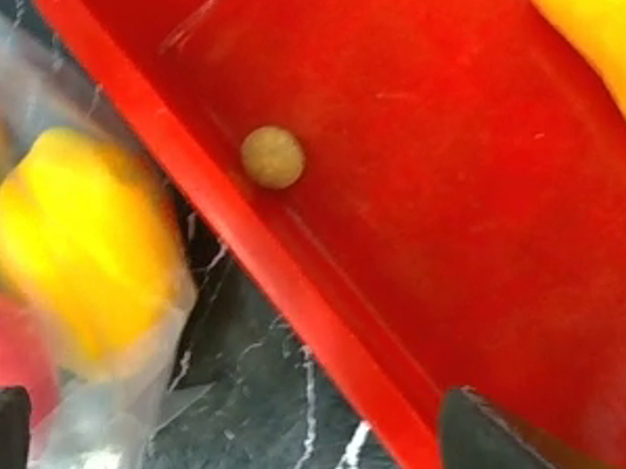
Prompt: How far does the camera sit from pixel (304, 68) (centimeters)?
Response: Around 33.1 cm

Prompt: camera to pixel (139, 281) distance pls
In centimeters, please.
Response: Around 26.1 cm

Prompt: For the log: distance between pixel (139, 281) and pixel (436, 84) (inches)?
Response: Around 5.5 in

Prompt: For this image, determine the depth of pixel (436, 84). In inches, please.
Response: Around 12.7 in

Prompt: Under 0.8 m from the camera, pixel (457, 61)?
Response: Yep

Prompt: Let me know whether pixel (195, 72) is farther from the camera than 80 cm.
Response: Nope

